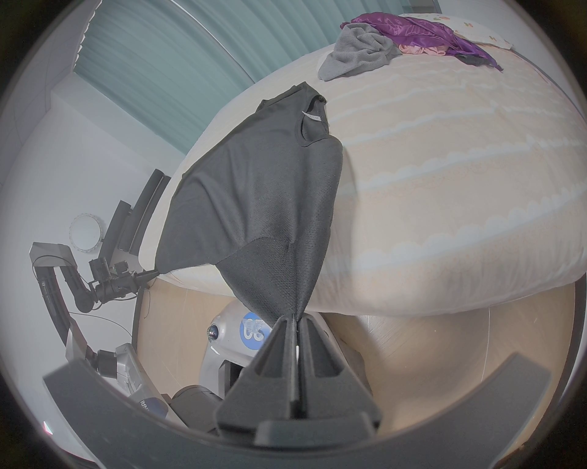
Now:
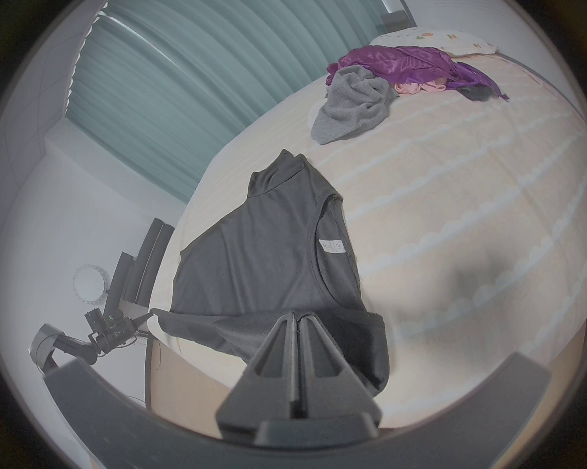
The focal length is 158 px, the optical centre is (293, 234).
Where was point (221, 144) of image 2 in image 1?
[230, 97]
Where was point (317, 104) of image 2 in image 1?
[328, 52]
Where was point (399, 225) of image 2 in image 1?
[379, 117]
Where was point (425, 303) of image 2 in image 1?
[399, 159]
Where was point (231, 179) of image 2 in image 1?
[238, 116]
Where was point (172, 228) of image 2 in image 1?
[170, 178]
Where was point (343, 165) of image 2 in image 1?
[340, 90]
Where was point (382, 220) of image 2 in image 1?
[365, 115]
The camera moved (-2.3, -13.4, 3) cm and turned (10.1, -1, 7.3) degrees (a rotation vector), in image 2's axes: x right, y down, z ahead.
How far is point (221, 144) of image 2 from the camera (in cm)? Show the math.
Same point in image 1: (230, 97)
Lens distortion: too large to triangulate
Depth by eye ≈ 150.2 cm
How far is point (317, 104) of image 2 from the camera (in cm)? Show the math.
Same point in image 1: (328, 52)
Lens distortion: too large to triangulate
Depth by eye ≈ 37.4 cm
